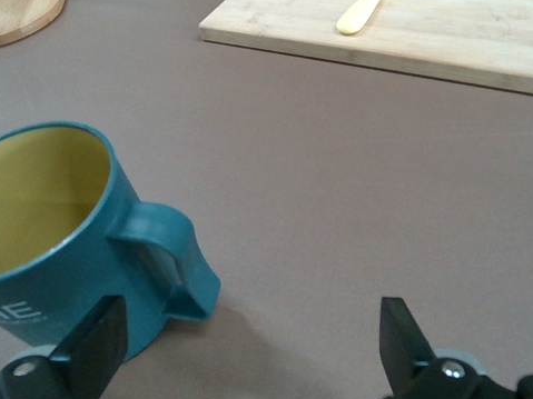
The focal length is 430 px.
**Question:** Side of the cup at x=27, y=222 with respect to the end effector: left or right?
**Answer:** For the cup at x=27, y=222, it's left.

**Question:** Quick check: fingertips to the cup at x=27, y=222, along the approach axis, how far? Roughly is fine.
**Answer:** 0.06m forward.

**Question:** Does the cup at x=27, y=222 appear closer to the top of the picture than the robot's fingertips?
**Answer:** Yes.

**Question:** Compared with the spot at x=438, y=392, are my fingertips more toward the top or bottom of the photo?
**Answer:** The fingertips are nearer the top of the photo than the spot at x=438, y=392.

